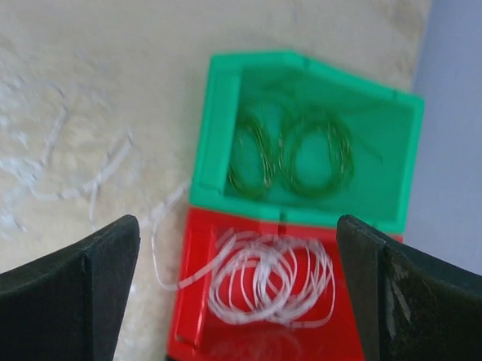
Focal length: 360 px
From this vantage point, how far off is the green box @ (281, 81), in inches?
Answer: 11.3
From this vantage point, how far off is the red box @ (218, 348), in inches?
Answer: 11.2
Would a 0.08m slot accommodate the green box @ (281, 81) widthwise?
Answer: No.
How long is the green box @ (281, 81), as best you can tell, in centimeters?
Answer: 18.3
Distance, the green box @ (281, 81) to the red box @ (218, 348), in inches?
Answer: 8.7
